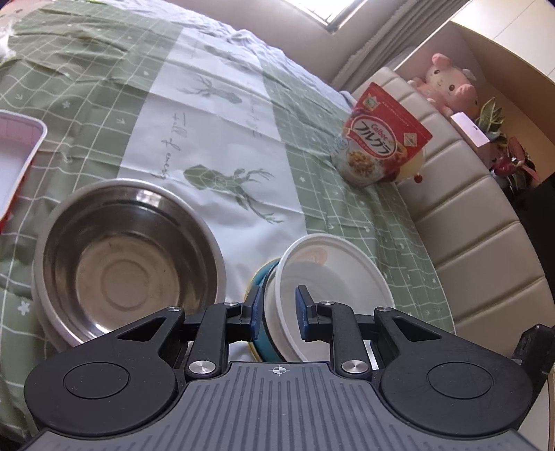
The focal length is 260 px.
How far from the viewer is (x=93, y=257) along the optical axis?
0.683 ft

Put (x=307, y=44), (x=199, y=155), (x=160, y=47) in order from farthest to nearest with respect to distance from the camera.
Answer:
(x=307, y=44) → (x=160, y=47) → (x=199, y=155)

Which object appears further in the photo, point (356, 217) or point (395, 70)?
point (395, 70)

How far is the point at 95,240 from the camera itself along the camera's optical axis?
8.47 inches

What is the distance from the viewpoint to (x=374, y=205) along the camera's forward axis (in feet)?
2.16

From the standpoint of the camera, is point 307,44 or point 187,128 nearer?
point 187,128

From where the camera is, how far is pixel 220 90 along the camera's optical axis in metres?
0.53

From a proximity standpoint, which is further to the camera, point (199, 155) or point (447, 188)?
point (447, 188)

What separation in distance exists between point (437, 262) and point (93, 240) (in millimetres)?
852

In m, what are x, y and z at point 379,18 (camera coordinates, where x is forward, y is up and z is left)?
(1.483, 1.734, -0.837)

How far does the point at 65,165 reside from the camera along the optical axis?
0.748 feet

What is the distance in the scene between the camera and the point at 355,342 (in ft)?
0.24

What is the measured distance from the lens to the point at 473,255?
0.61m

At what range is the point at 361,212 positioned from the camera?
0.58 m

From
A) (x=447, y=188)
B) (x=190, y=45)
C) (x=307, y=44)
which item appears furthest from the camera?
(x=307, y=44)

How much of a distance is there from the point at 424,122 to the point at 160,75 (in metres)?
0.97

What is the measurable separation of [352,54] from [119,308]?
2.33 meters

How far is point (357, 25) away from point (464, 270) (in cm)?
203.2

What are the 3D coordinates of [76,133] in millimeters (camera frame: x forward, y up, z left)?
(256, 130, 274)

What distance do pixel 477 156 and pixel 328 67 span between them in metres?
1.64

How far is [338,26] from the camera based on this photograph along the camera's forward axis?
1.63 m

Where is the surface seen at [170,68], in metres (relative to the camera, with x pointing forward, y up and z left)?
(0.470, 0.365, 0.243)

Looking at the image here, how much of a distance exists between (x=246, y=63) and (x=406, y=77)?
1.06 m
